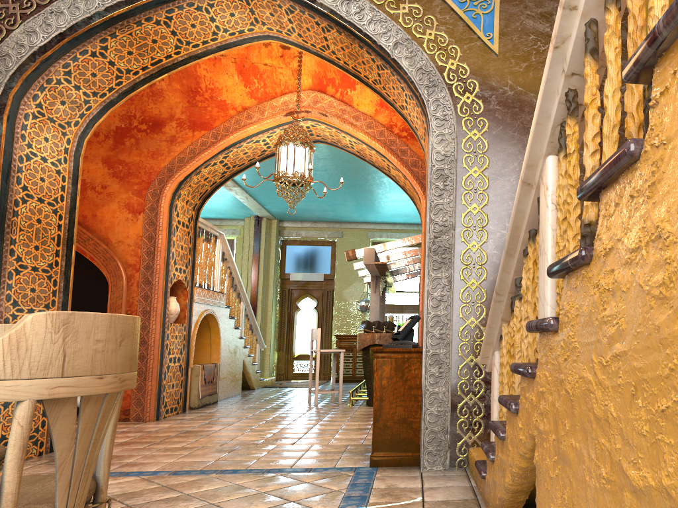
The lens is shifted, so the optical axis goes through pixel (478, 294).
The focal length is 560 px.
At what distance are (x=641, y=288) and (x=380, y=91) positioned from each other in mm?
5479

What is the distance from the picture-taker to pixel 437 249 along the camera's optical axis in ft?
16.3

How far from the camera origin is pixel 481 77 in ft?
17.2

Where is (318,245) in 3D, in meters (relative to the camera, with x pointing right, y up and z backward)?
(-4.44, 1.37, -15.90)

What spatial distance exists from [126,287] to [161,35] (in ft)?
12.4

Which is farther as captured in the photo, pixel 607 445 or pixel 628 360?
pixel 607 445

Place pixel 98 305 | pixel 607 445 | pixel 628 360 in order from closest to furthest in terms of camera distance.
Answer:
pixel 628 360 → pixel 607 445 → pixel 98 305

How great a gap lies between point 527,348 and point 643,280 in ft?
5.77

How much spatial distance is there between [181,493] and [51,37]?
3.98m

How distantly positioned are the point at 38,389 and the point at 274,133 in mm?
7892

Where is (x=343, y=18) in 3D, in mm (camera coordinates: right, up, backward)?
(-1243, 2512, -5137)

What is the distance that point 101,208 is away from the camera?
7822 mm

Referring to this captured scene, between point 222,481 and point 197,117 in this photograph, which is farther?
point 197,117

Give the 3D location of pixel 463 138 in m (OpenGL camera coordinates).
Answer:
(-0.13, 1.43, -5.17)

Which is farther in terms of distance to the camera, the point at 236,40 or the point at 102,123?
the point at 102,123

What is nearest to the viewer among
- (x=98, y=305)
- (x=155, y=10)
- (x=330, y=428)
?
(x=155, y=10)

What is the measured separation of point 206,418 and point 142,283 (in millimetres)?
2089

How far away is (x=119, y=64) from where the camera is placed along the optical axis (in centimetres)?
550

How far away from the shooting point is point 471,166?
16.9ft

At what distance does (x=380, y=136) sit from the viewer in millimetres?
8304

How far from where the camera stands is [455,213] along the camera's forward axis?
5007 mm

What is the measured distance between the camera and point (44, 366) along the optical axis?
1348 millimetres

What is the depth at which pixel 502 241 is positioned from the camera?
513 centimetres
